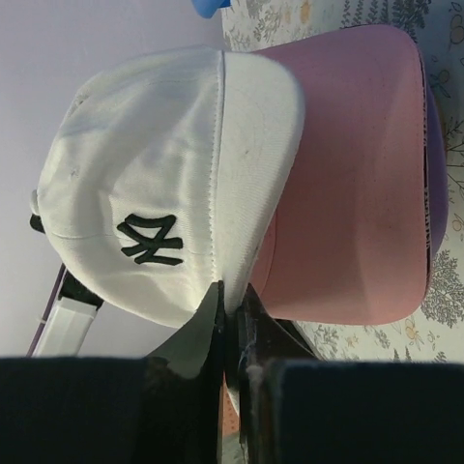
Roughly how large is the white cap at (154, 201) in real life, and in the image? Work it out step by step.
Actual size ≈ 13.9 cm
Edges: (116, 305), (211, 49)
Size in pixels = √((211 - 116)² + (305 - 49)²) = 273 px
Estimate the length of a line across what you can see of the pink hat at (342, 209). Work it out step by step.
Actual size ≈ 16.0 cm
Edges: (339, 323), (349, 29)
Size in pixels = √((349 - 339)² + (323 - 29)²) = 294 px
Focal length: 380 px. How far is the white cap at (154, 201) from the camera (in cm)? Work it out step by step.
Depth = focal length × actual size / size in pixels = 380 × 13.9 / 273 = 19.3 cm
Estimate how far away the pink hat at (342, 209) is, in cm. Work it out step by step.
Depth = focal length × actual size / size in pixels = 380 × 16.0 / 294 = 20.7 cm
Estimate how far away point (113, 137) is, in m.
0.184
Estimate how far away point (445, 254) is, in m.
0.268
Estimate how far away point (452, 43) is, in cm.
22.9
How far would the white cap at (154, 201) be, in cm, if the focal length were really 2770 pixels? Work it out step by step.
Depth = focal length × actual size / size in pixels = 2770 × 13.9 / 273 = 141.0 cm
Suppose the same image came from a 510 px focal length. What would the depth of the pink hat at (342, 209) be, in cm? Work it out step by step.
Depth = focal length × actual size / size in pixels = 510 × 16.0 / 294 = 27.8 cm
